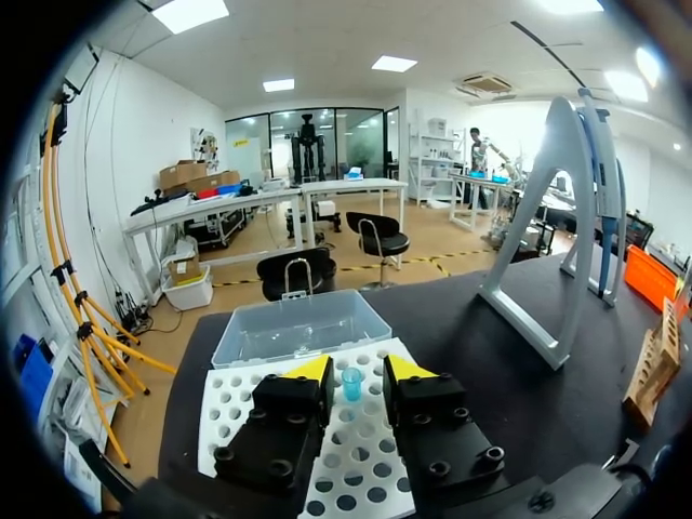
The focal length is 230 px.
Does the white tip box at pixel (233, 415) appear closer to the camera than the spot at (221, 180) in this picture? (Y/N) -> Y
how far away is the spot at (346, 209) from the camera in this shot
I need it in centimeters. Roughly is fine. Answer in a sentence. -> The spot at (346, 209) sits 405 centimeters from the camera.
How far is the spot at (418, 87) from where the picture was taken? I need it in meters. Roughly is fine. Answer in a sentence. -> The depth of the spot at (418, 87) is 3.46 meters.
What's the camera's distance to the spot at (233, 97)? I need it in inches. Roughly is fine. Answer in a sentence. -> Looking through the camera, the spot at (233, 97) is about 126 inches away.
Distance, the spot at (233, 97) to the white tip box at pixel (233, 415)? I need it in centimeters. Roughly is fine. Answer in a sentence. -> As the crow flies, the spot at (233, 97) to the white tip box at pixel (233, 415) is 540 centimeters.
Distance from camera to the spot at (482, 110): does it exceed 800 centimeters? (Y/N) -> N
